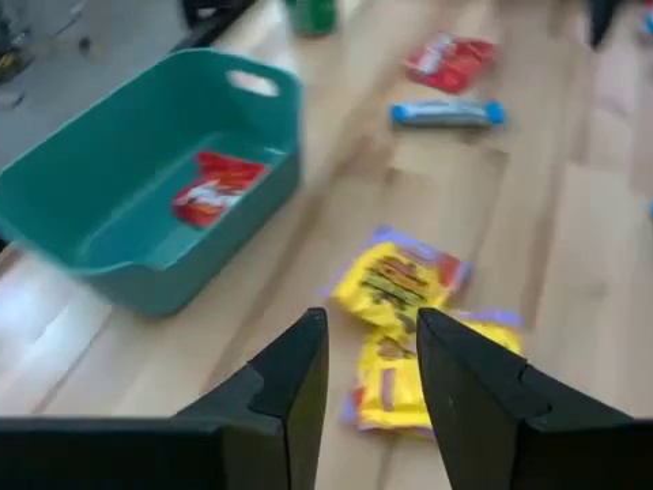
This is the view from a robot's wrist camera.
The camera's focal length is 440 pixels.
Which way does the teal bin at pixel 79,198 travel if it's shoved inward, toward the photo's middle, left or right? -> Right
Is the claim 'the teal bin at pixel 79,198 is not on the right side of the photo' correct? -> Yes
